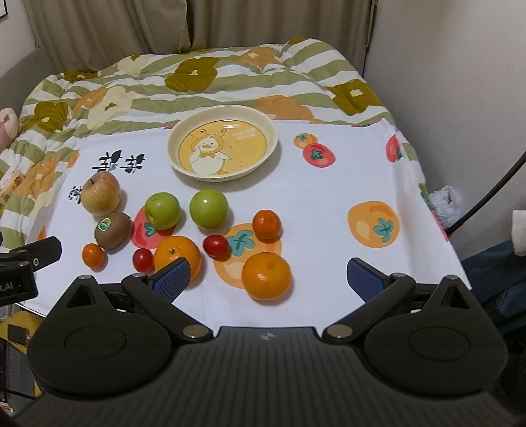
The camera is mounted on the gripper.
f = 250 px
**Would the small orange fruit at (x=265, y=273) make it through a 5.1 in-wide passage? Answer in JSON.**
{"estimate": true}

**How far away does the pale reddish apple sit from the point where this was shot? Give it in inches. Answer in JSON.**
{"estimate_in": 12.2}

